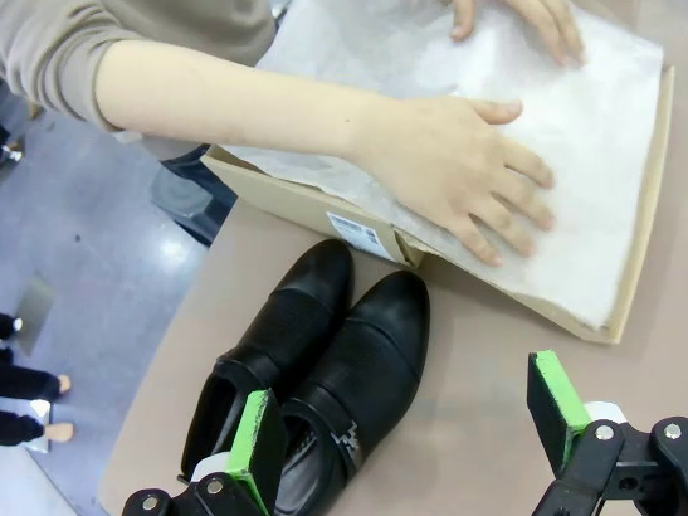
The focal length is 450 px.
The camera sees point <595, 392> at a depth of 14.1 inches.
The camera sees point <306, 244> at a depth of 19.6 inches.
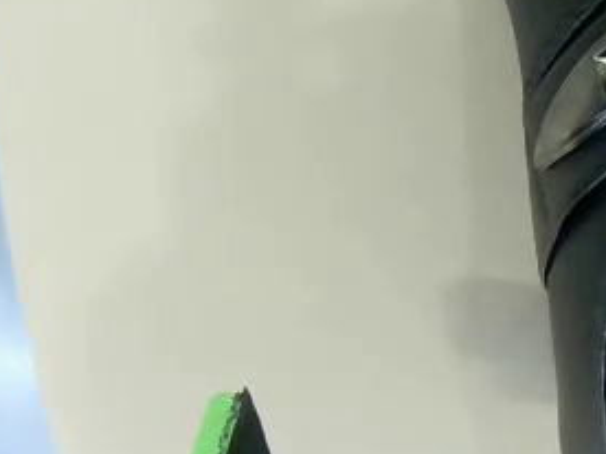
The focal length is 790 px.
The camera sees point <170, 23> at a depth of 6.9 inches.
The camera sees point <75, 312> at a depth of 8.2 inches.
